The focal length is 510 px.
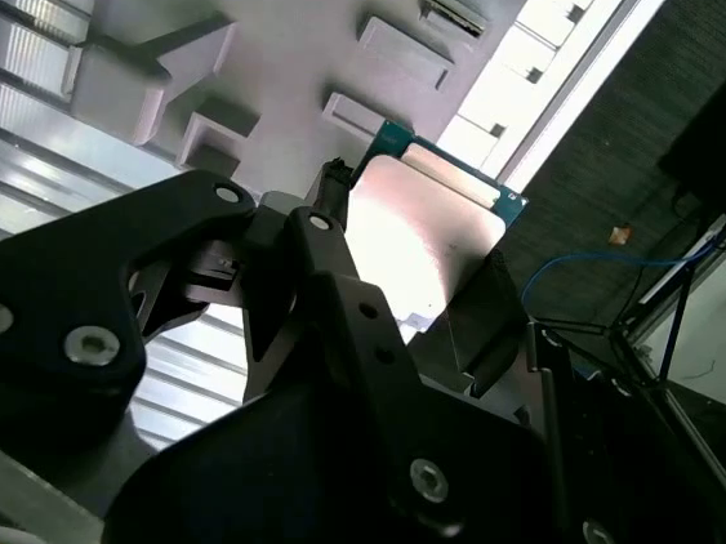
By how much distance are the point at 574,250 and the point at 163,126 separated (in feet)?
3.966

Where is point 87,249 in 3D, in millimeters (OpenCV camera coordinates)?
(-42, -3, 78)

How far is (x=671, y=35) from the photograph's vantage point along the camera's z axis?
1043mm

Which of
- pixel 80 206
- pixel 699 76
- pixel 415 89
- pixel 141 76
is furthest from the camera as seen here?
pixel 699 76

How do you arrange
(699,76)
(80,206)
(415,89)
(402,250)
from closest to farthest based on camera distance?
1. (402,250)
2. (415,89)
3. (80,206)
4. (699,76)

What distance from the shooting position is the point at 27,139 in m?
0.339

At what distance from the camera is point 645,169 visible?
1.202 m

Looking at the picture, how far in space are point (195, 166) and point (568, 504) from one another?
0.935 feet

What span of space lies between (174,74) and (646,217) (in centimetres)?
131.2

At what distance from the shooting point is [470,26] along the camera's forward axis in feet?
0.893

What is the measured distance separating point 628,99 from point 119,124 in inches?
47.11

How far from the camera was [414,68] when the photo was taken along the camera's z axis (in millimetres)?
300

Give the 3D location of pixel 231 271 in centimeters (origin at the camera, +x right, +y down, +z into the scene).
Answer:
(-2.8, 0.0, 10.8)

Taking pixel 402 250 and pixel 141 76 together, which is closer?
pixel 402 250

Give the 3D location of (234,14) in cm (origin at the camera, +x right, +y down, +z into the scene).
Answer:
(-7.4, -14.9, 29.2)

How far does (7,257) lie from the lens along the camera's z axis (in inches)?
2.74

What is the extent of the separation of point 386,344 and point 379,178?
0.067m

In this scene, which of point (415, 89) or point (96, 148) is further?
point (96, 148)

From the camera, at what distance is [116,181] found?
355mm

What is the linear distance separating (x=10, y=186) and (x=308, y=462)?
0.386 m

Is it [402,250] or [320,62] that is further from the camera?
[320,62]

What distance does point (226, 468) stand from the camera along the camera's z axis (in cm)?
6.1

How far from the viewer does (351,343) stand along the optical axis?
79 millimetres
